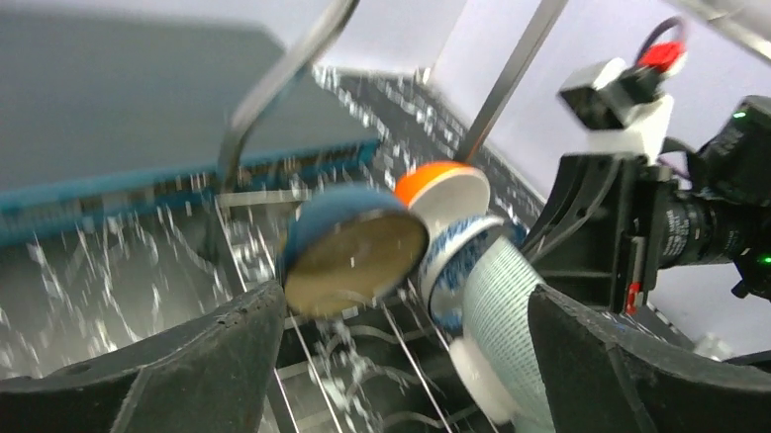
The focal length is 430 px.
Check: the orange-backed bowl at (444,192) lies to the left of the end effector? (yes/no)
no
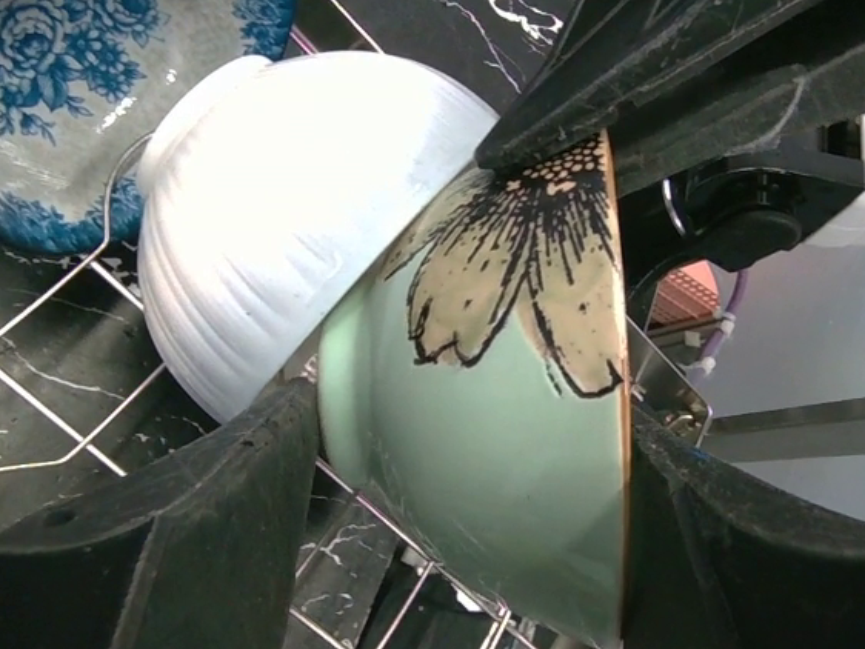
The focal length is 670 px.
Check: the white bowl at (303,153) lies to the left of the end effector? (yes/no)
yes
